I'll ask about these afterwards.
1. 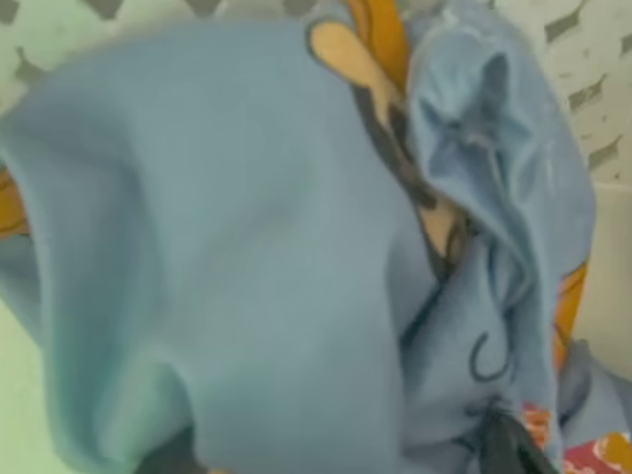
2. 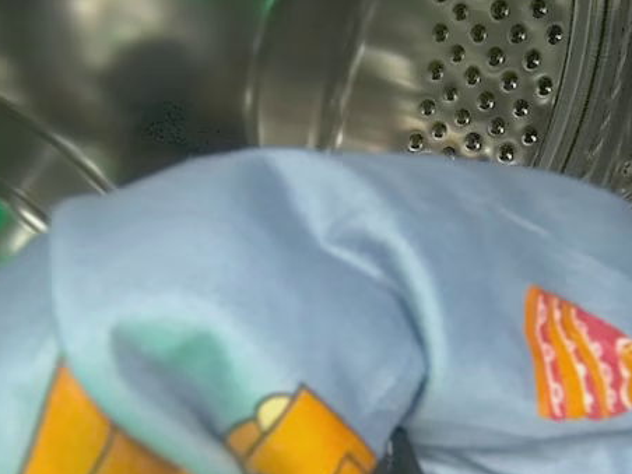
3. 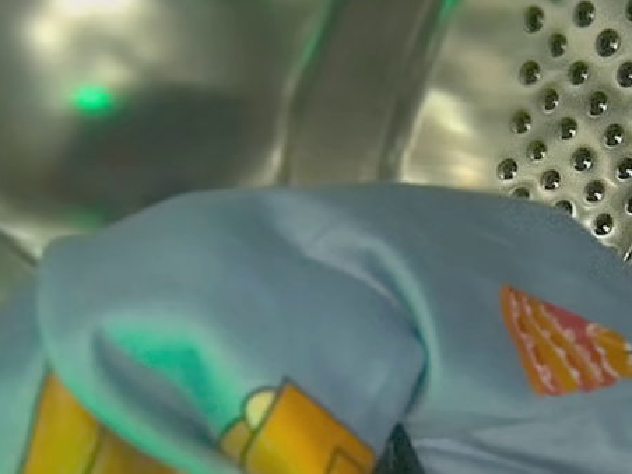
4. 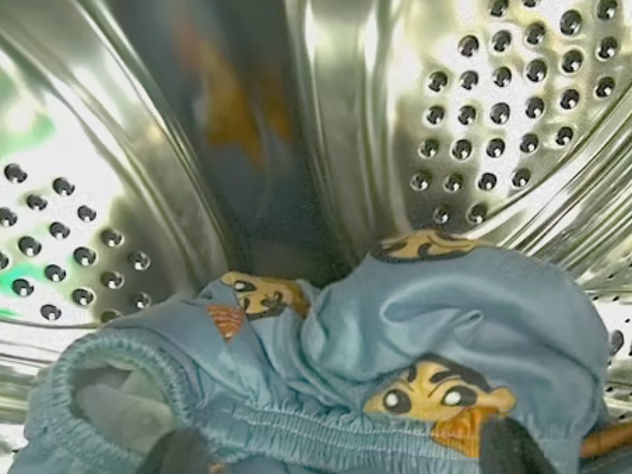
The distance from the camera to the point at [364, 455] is 13.3 centimeters.
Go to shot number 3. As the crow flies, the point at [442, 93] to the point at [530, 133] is 4.4 centimeters.
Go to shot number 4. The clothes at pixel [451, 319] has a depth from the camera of 14.0 centimeters.
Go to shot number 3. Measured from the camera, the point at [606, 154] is 29.3 centimeters away.
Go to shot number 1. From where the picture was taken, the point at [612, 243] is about 12.6 centimeters away.
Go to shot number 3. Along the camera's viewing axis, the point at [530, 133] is 28.8 centimeters out.
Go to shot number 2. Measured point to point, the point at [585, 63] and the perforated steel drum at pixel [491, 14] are 6.1 centimeters apart.
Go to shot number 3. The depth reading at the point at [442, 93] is 27.3 centimeters.
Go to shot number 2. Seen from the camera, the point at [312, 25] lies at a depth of 34.6 centimeters.
